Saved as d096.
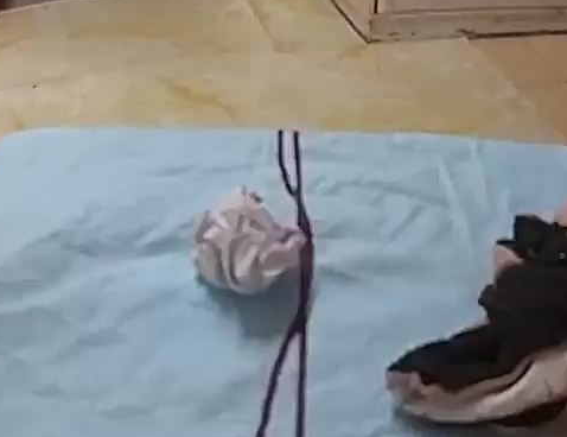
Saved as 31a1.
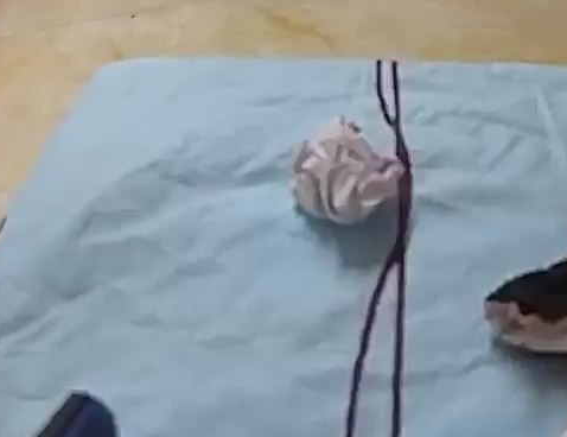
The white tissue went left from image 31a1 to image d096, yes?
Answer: yes
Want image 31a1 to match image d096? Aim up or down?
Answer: up
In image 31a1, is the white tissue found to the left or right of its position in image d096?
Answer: right
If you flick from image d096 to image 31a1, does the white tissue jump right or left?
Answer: right
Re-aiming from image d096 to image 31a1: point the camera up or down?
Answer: down
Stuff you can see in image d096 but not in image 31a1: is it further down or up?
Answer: up
